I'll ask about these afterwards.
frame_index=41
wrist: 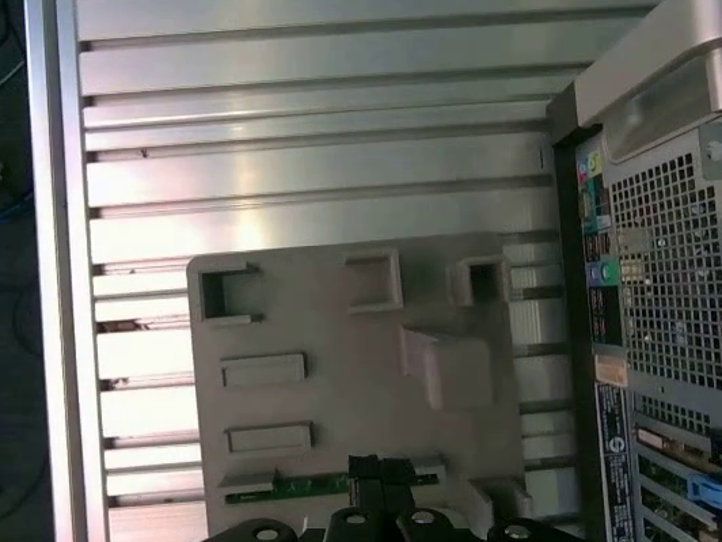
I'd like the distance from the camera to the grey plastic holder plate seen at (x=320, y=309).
36.3 cm
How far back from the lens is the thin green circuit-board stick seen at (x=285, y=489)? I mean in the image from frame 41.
34.7 cm
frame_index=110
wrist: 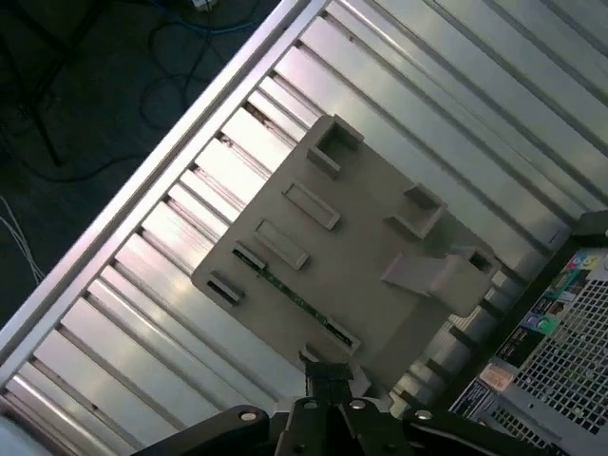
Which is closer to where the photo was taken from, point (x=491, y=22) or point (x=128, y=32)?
point (x=491, y=22)
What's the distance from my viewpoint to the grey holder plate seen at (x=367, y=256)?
35.7 cm
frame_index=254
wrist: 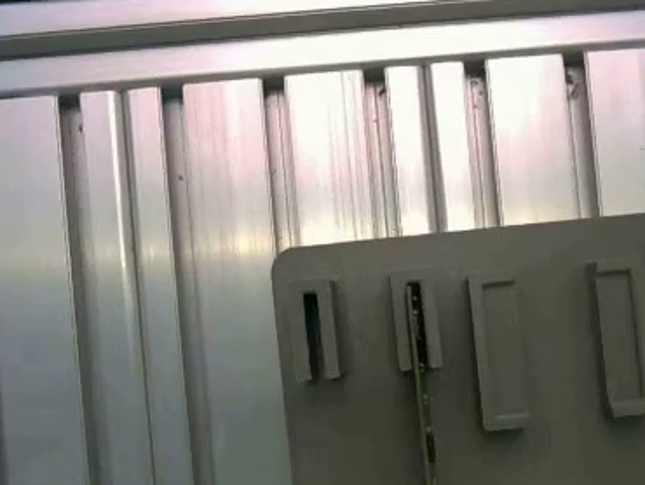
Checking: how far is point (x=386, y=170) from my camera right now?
27.7 cm
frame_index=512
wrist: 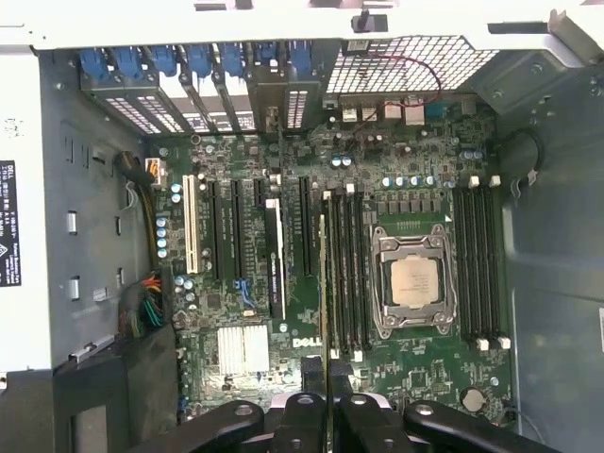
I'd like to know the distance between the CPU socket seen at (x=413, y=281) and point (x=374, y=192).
8.9 cm
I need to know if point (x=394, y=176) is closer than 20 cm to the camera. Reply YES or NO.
NO
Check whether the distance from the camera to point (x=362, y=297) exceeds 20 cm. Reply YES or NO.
YES
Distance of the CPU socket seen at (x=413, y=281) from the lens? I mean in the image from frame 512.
34.0 cm
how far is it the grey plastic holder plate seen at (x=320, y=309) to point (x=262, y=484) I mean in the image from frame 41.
11.8 cm
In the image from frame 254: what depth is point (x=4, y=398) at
27.8 cm
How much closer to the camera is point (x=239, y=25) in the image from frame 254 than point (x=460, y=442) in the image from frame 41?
7.6 cm
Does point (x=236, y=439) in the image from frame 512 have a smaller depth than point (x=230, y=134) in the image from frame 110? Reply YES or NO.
YES
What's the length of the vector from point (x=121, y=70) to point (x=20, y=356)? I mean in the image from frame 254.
11.8 cm
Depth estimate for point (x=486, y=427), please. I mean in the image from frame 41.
36.7 cm
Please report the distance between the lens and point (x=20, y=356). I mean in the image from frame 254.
27.9 cm
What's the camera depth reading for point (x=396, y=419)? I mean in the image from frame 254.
25.4 cm
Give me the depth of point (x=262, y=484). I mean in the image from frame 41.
33.6 cm
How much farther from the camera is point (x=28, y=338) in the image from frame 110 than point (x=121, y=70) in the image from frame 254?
6.5 cm
